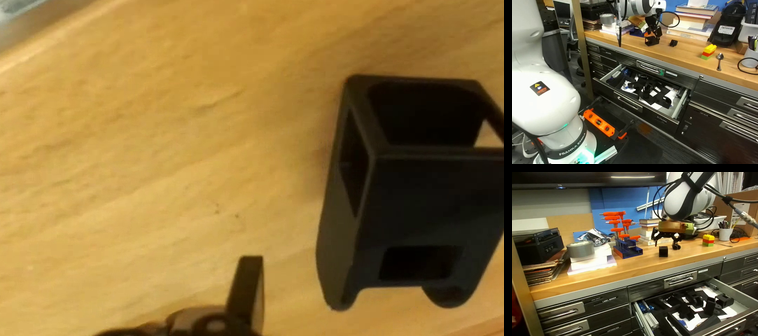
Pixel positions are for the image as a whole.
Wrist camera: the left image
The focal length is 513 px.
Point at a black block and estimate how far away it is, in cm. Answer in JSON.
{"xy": [425, 204], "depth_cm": 13.9}
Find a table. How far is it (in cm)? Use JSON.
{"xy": [156, 186], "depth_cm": 17.9}
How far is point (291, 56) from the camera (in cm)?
15.4
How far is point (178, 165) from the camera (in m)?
0.174
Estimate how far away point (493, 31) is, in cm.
15.7
